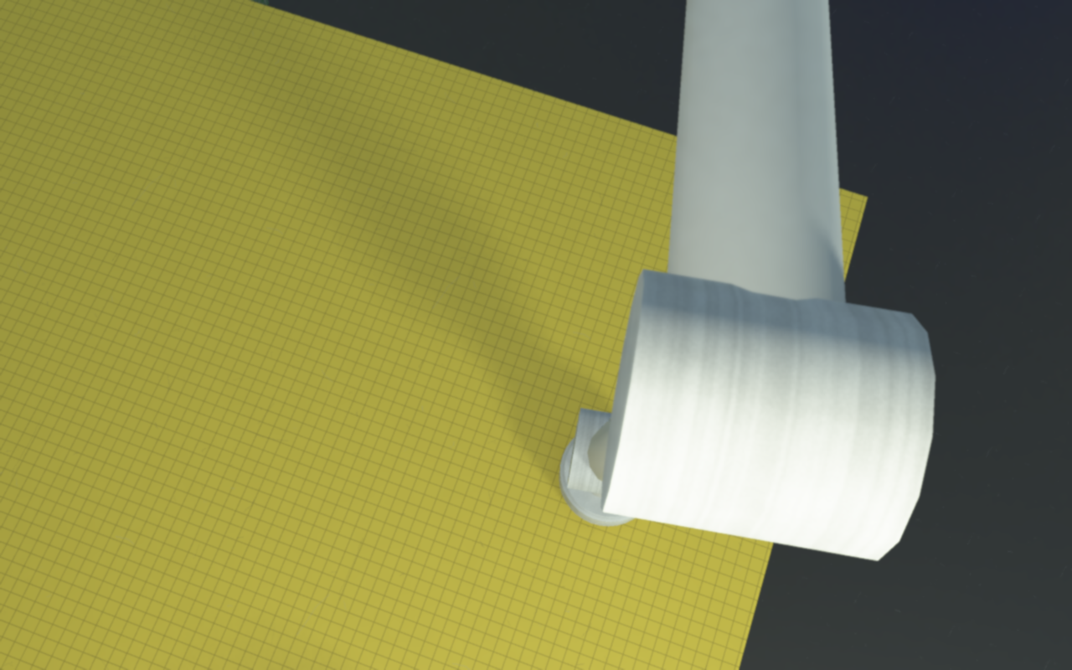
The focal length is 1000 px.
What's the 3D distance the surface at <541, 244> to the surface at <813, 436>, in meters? 0.787 m
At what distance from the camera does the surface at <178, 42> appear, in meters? 1.092 m
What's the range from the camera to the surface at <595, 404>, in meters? 0.969 m
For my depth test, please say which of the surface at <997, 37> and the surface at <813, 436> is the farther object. the surface at <997, 37>
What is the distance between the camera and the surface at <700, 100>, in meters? 0.332 m
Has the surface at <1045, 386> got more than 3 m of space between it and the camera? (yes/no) no
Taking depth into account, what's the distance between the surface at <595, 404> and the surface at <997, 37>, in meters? 1.419 m
